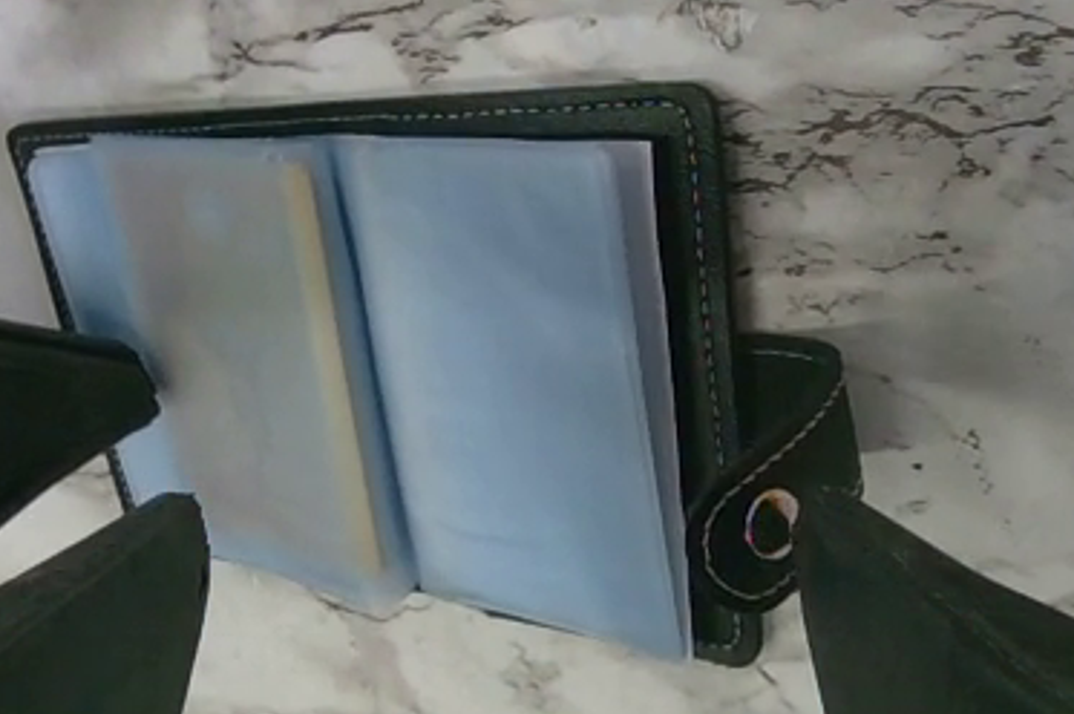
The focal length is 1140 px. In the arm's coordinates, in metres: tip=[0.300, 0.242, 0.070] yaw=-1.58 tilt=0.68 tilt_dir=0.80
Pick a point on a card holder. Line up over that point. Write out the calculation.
Card holder: at (450, 179)
Spot straight below the gripper: (630, 398)
Error right in the image ≈ -0.033 m
Error up in the image ≈ 0.031 m
Image right, in the arm's axes = (cos(yaw), sin(yaw)) = (cos(-1.58), sin(-1.58)) = (-0.009, -1.000)
Image up, in the arm's axes = (-sin(yaw), cos(yaw)) = (1.000, -0.009)
Move = error right × image right + error up × image up = -0.033 × (-0.009, -1.000) + 0.031 × (1.000, -0.009) = (0.031, 0.033) m
Goal = tip + move = (0.300, 0.242) + (0.031, 0.033) = (0.331, 0.275) m
Length of the move = √(0.031² + 0.033²) = 0.045 m
Lined up already (within 0.02 m)? 0.045 ≥ 0.02, so no
